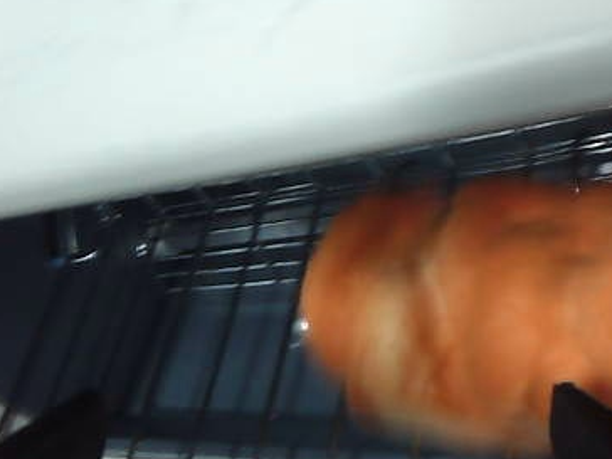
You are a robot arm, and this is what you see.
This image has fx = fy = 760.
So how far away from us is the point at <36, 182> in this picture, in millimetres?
Maybe 95 mm.
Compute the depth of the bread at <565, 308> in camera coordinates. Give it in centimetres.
13.0 cm or so.
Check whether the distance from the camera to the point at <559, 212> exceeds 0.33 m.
No.
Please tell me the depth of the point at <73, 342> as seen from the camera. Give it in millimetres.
About 306 mm from the camera.
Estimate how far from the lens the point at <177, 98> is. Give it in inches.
3.3 in.
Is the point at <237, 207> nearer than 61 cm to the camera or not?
Yes.
